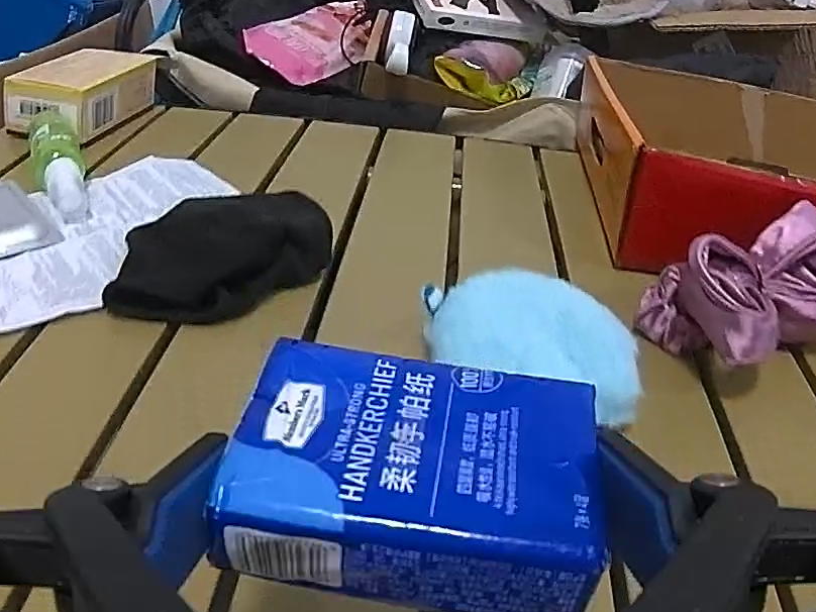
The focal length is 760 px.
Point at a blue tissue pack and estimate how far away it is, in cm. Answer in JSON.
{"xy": [416, 484], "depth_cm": 12.9}
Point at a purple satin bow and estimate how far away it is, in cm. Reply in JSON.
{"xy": [809, 306], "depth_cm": 33.1}
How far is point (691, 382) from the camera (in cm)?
32.1
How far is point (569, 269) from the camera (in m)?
0.406
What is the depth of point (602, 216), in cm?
46.2
